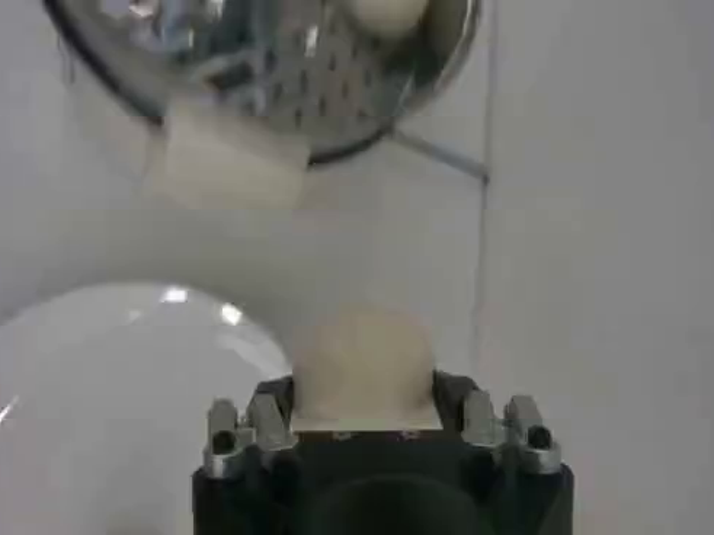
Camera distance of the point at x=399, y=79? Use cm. Around 39 cm.
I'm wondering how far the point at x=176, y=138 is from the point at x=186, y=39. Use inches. Around 4 in.
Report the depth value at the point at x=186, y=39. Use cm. Around 32 cm.
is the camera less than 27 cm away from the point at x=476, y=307 Nope.
